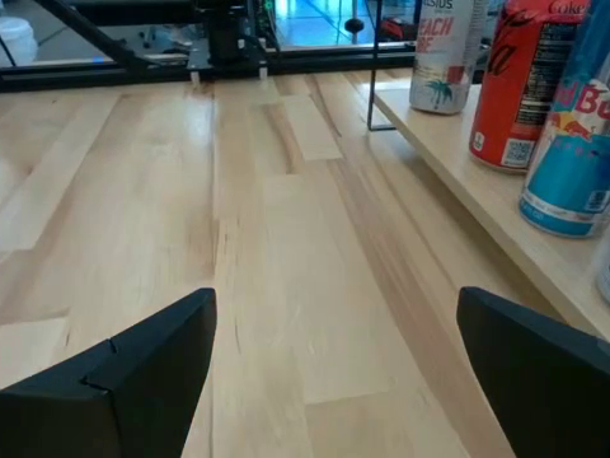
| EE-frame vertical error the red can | up 8 cm |
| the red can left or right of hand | right |
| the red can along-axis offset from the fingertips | 18 cm |
